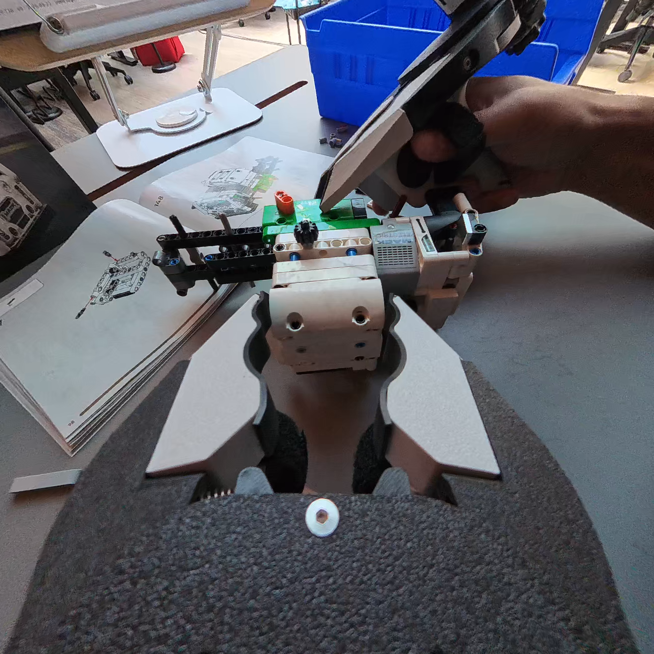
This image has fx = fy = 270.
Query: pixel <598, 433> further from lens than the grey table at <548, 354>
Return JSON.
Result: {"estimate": false}
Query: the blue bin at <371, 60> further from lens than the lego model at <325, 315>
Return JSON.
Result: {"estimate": true}
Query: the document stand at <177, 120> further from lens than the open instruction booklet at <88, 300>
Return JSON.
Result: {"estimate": true}
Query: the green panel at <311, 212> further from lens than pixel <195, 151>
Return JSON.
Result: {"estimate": false}
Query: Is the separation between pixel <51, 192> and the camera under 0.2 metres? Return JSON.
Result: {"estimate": false}
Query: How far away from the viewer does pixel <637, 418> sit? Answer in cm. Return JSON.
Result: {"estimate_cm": 17.0}
